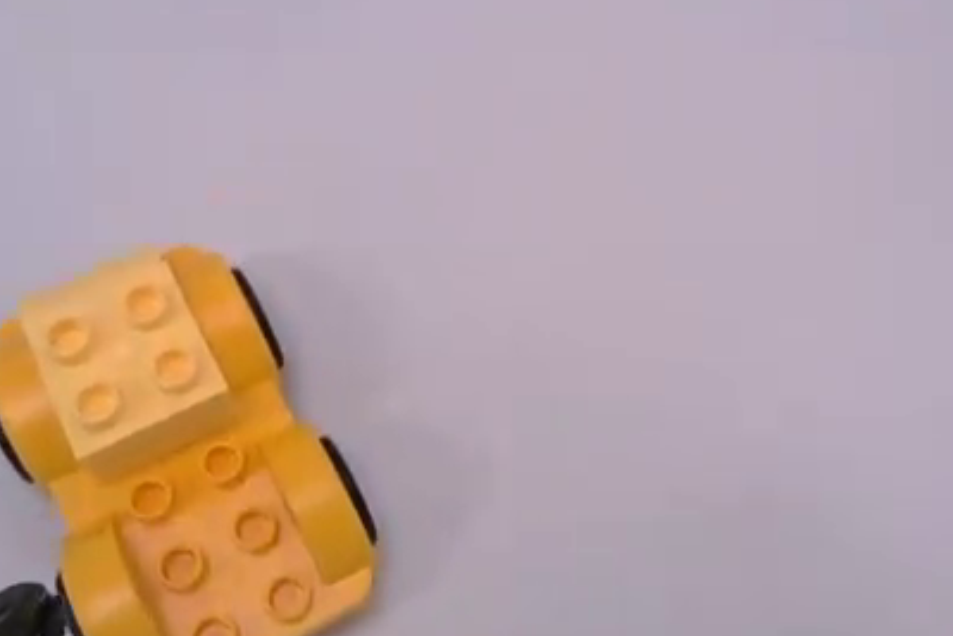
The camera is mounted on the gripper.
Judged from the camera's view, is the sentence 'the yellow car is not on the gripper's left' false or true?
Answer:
false
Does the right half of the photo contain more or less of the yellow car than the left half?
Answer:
less
